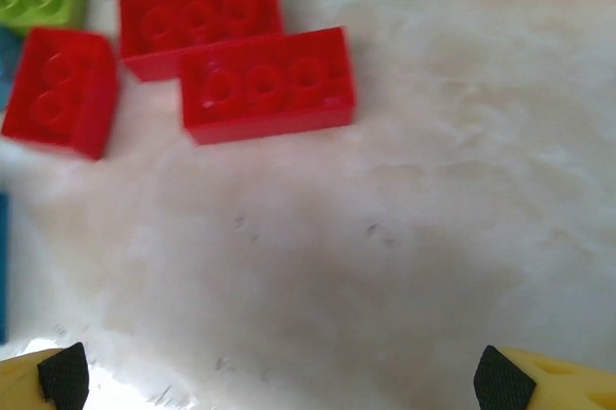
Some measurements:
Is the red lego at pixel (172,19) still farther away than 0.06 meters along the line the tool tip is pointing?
Yes.
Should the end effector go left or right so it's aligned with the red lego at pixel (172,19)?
Left.
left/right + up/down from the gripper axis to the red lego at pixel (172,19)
Left 0.041 meters / up 0.070 meters.
